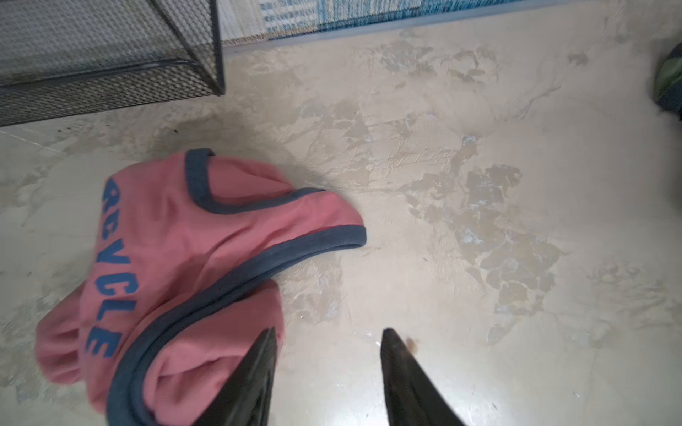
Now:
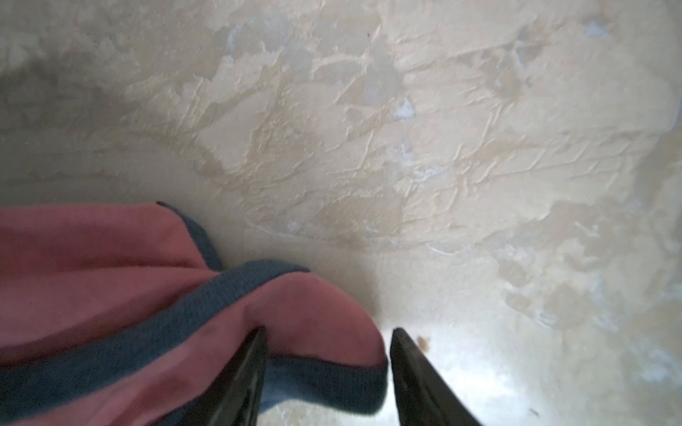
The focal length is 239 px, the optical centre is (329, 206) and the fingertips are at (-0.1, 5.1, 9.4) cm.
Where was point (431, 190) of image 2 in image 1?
[379, 169]
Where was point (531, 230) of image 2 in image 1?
[417, 184]
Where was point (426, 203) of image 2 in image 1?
[377, 174]
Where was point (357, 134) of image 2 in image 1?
[350, 147]
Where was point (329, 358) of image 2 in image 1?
[346, 224]
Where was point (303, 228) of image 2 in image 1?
[328, 183]
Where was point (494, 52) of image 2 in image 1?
[399, 121]
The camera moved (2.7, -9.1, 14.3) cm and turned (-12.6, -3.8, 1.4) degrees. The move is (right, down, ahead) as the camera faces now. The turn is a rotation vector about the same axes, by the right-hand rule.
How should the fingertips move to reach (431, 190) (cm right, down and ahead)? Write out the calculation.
Same point in image 1: (379, 169)
Lens distortion: small
Corrected for the turn = (379, 169) rotated by (12.6, 3.8, -1.4) degrees = (398, 110)
Parallax in y = 110 - 190 = -80 px
Pixels from centre = 110 - 206 = -96 px
Depth = (focal length * move down - pixels from centre * move ahead) / parallax = (239 * (-9.1) - (-96) * 14.3) / (-80) = (-2174.9 - (-1372.8)) / (-80) = -802.1 / (-80) = 10.0 cm
Right of the camera = (x - centre x) * depth / focal length = (431 - 329) * 10.0 / 239 = 4.3 cm
Down from the camera = (y - centre y) * depth / focal length = (190 - 206) * 10.0 / 239 = -0.7 cm
From the fingertips = (right, down, depth) - fingertips = (4.3, -0.7, 10.0) - (-0.1, 5.1, 9.4) = (4.4, -5.8, 0.6) cm
If I closed now, would that point be between the fingertips? no
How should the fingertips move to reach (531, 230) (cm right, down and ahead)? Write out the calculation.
Same point in image 1: (417, 184)
Lens distortion: small
Corrected for the turn = (417, 184) rotated by (12.6, 3.8, -1.4) degrees = (439, 125)
Parallax in y = 125 - 230 = -105 px
Pixels from centre = 125 - 206 = -81 px
Depth = (focal length * move down - pixels from centre * move ahead) / parallax = (239 * (-9.1) - (-81) * 14.3) / (-105) = (-2174.9 - (-1158.3)) / (-105) = -1016.6 / (-105) = 9.7 cm
Right of the camera = (x - centre x) * depth / focal length = (531 - 329) * 9.7 / 239 = 8.2 cm
Down from the camera = (y - centre y) * depth / focal length = (230 - 206) * 9.7 / 239 = 1.0 cm
From the fingertips = (right, down, depth) - fingertips = (8.2, 1.0, 9.7) - (-0.1, 5.1, 9.4) = (8.3, -4.1, 0.3) cm
If I closed now, would that point be between the fingertips? no
